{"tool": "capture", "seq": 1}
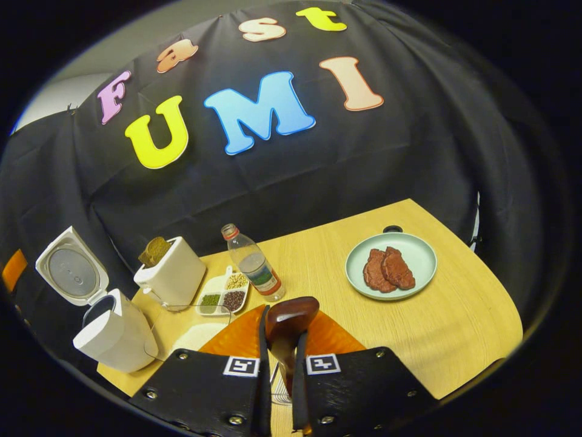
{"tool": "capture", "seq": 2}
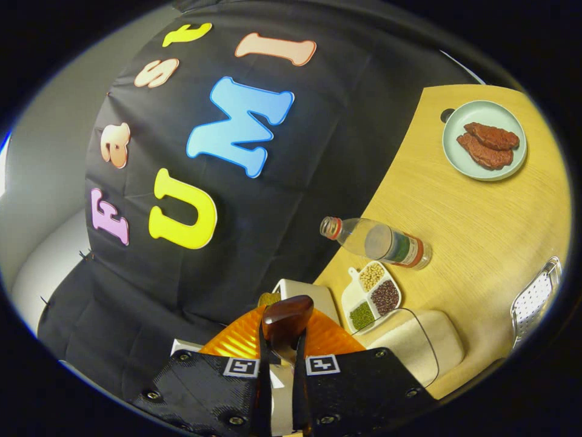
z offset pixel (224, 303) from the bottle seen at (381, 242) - 55 cm
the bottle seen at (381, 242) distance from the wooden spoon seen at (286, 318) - 22 cm
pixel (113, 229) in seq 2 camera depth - 68 cm
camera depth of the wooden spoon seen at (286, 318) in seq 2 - 9 cm
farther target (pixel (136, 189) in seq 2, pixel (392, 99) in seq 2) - Pixel (136, 189) in seq 2
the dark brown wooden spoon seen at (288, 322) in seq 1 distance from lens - 9 cm
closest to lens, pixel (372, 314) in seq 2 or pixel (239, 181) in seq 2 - Pixel (372, 314) in seq 2
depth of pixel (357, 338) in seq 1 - 26 cm
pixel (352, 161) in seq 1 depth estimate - 65 cm
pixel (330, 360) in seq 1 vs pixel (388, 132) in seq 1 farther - Pixel (388, 132) in seq 1
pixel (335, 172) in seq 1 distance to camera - 67 cm
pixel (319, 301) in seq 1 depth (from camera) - 37 cm
